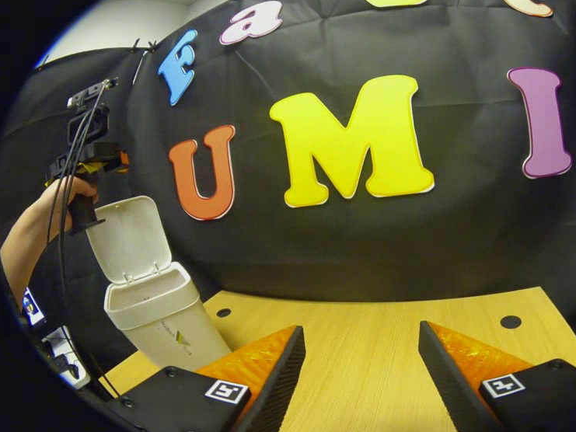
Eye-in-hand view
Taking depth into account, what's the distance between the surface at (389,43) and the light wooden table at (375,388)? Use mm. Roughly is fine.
850 millimeters
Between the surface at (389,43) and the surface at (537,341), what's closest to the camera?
the surface at (537,341)
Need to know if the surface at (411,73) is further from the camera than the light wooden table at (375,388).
yes
